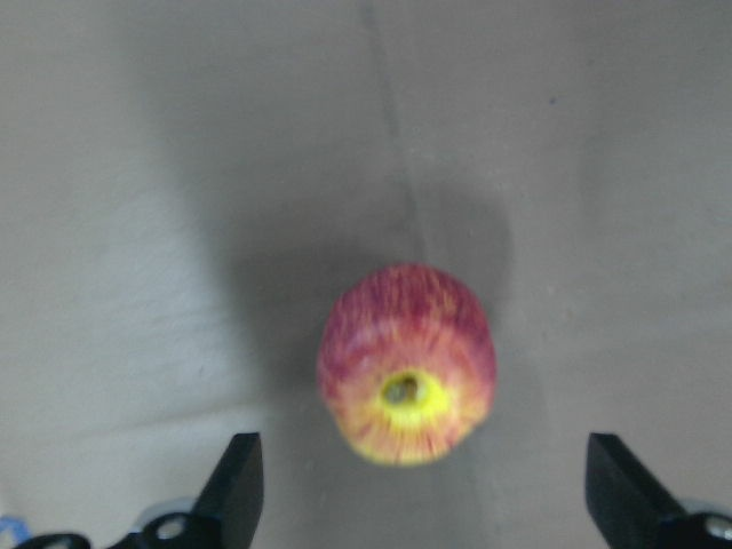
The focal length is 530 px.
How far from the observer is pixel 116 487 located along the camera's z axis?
10.27 inches

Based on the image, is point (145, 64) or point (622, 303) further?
point (622, 303)

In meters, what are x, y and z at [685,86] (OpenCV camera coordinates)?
(0.127, -0.076, 0.212)

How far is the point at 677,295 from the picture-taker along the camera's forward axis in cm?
23.4

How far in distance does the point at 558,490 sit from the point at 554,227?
0.130m

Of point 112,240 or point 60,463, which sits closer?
point 112,240

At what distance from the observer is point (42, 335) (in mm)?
242

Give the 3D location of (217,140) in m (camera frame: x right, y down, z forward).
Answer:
(-0.063, -0.057, 0.220)

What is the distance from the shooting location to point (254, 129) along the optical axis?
218mm

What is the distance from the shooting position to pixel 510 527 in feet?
0.864

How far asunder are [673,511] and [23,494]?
287mm

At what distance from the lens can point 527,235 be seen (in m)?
0.228

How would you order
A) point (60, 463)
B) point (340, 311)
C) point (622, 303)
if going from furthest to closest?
point (60, 463), point (622, 303), point (340, 311)

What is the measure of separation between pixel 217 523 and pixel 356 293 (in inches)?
3.71

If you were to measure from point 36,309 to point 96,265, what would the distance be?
0.119 feet

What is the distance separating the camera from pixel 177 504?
257mm

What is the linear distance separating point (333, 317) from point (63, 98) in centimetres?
14.3

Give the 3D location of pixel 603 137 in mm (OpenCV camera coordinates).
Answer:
(96, -57, 218)

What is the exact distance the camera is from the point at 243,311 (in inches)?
9.35

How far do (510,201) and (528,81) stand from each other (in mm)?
48

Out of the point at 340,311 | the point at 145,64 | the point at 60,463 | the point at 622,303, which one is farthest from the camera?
the point at 60,463

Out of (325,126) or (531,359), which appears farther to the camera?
(531,359)

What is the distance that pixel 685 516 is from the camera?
10.9cm
